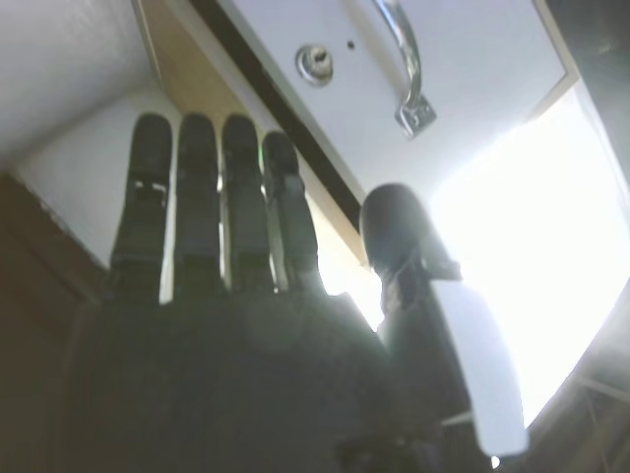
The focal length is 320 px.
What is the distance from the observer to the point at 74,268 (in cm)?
47.8

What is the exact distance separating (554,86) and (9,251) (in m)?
0.748

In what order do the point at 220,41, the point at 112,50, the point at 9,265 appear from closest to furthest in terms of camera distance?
1. the point at 220,41
2. the point at 112,50
3. the point at 9,265

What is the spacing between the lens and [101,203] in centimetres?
34.2

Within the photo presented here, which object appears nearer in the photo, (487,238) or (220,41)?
(220,41)

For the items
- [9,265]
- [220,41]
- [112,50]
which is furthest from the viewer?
[9,265]

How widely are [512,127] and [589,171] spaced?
44.3 cm

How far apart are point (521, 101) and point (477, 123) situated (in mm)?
58

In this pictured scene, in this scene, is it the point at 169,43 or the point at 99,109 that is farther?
the point at 99,109

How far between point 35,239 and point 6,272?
0.245 ft

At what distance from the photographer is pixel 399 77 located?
215mm

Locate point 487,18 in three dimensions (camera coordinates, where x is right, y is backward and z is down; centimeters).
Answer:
(14.8, -25.7, -20.3)

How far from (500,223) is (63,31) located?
575 mm

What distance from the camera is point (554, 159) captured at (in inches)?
20.88

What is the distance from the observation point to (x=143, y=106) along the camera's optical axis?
1.161 feet

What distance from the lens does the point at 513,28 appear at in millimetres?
267

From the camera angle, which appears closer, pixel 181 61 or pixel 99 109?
pixel 181 61

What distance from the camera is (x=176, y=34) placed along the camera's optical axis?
0.208m

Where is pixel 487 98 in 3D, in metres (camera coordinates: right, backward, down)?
(0.145, -0.258, -0.132)

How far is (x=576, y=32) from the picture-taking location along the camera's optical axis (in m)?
0.556

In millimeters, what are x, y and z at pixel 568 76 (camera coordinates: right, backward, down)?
(245, -288, -172)

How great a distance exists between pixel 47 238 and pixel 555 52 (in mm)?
694

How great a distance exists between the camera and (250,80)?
0.630 feet
